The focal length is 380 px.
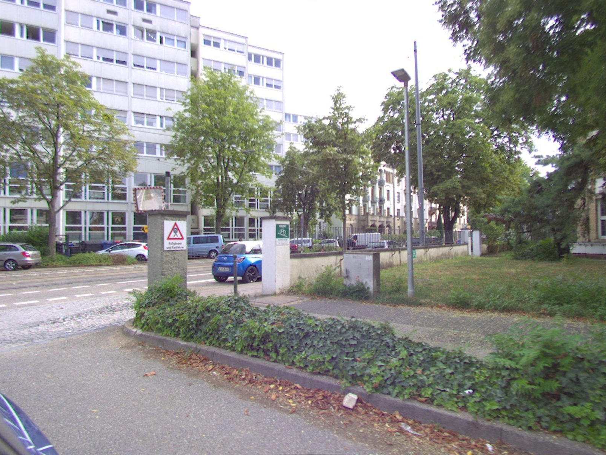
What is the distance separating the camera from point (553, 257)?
17.7 metres

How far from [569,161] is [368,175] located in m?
8.74

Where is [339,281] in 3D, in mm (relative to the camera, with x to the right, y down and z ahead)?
(863, 1236, 8888)

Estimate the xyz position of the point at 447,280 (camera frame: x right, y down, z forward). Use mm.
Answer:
(3959, 1409, 10260)

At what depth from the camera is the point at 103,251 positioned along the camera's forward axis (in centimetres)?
2595

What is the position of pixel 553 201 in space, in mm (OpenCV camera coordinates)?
(10807, -1064, 15959)

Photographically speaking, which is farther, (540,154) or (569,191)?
(540,154)

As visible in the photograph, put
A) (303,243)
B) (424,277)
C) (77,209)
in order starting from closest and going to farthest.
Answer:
1. (303,243)
2. (424,277)
3. (77,209)

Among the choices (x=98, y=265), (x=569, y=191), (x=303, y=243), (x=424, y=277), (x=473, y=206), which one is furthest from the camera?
(x=473, y=206)

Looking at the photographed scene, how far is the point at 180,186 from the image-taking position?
35371 mm

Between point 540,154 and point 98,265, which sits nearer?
point 540,154

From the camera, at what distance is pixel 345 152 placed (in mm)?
19430

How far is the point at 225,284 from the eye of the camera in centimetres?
1311

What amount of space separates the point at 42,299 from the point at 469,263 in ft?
51.8

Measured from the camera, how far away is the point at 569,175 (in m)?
15.5

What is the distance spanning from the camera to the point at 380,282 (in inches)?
329

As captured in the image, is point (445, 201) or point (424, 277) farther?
point (445, 201)

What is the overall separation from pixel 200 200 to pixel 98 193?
945cm

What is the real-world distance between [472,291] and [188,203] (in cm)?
3543

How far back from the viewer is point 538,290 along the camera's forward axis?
724cm

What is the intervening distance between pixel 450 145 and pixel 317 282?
2303 cm

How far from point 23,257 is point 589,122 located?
25.4 metres

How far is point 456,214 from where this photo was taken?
34.3 metres
